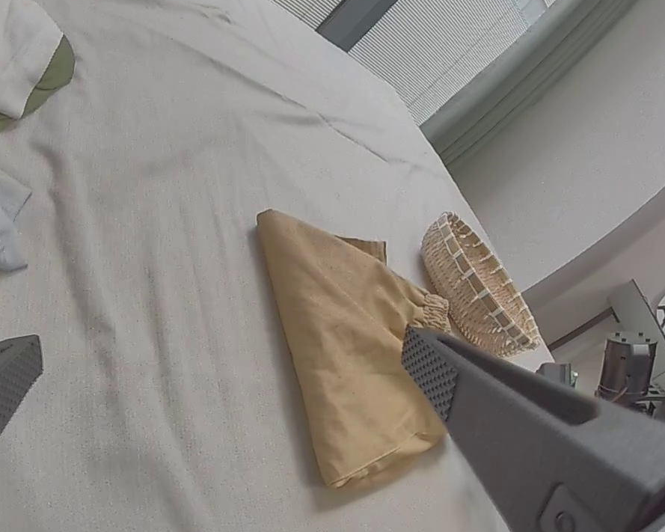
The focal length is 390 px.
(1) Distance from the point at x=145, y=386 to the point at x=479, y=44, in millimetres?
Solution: around 1911 millimetres
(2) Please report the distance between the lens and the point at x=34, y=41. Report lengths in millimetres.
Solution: around 220 millimetres
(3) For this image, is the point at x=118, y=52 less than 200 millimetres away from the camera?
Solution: no
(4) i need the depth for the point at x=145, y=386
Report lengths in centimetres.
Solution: around 23.3 centimetres
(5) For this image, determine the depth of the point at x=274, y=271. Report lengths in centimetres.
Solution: around 35.6 centimetres
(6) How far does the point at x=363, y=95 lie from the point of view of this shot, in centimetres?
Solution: around 107.2 centimetres
